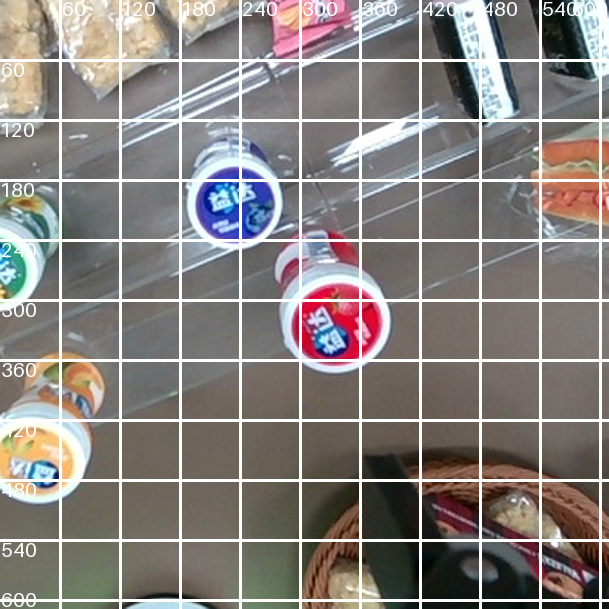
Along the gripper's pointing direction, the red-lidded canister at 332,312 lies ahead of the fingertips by 0.193 m.
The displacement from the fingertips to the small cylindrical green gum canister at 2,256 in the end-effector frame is 0.112 m left, 0.000 m up and 0.256 m forward.
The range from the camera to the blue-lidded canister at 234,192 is 0.398 m.
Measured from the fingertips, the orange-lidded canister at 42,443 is 0.240 m away.
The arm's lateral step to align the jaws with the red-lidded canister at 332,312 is 0.071 m right.
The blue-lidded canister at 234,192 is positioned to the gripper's right.
